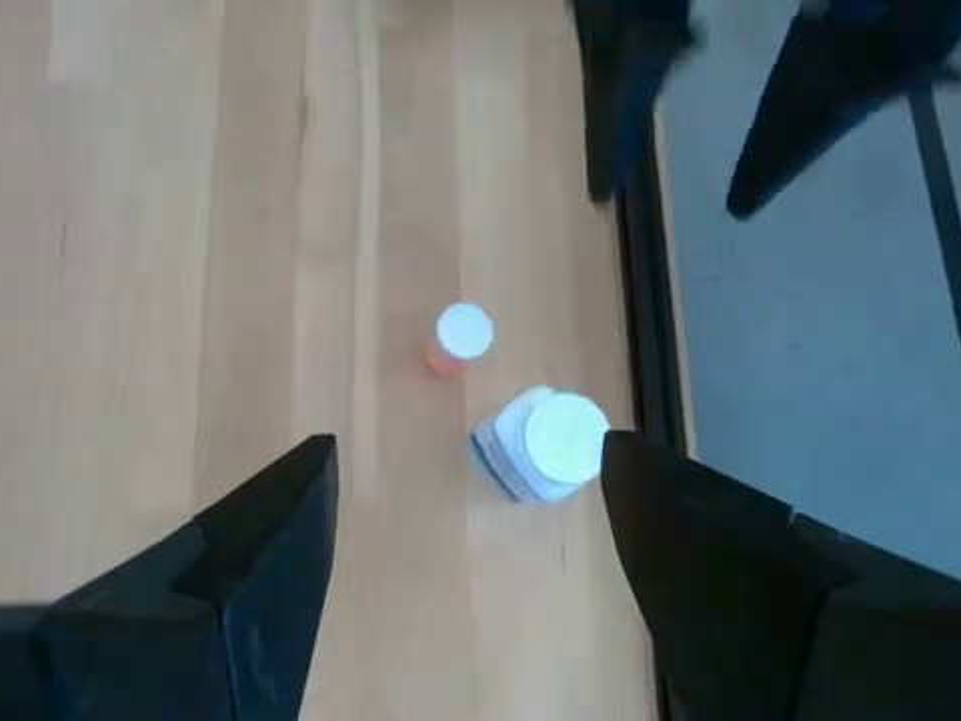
1. What's the sideways correction so the jaws line up with the white bottle located at (x=541, y=441)? A rough figure will do.
right 41 mm
2. Compute the depth of the white bottle located at (x=541, y=441) in camera coordinates. A rough figure will do.
277 mm
3. Are my finger tips less than 310 mm off from the white cap located at (x=465, y=327)? Reply YES or NO.
YES
